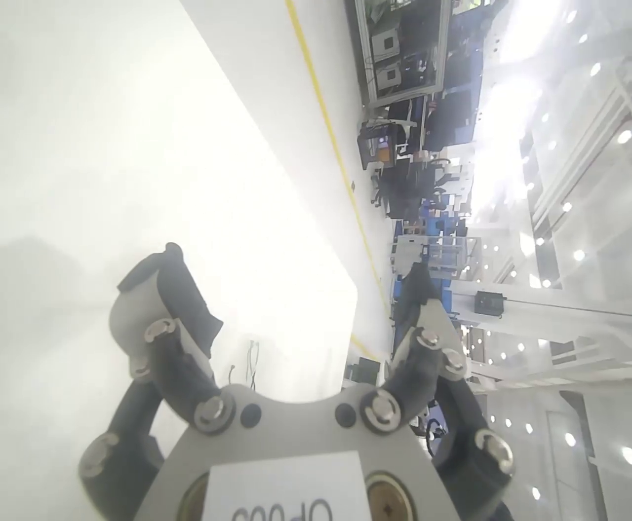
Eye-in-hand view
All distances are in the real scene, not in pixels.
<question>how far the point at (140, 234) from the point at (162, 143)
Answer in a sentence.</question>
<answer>The estimated distance from the point at (162, 143) to the point at (140, 234) is 96 mm.</answer>
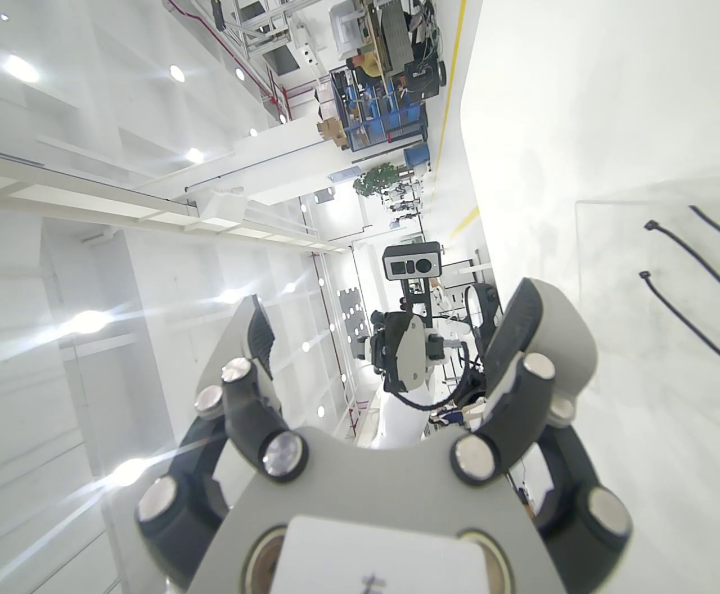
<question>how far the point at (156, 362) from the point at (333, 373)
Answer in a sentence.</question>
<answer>The estimated distance from the point at (333, 373) to the point at (156, 362) is 3889 mm.</answer>
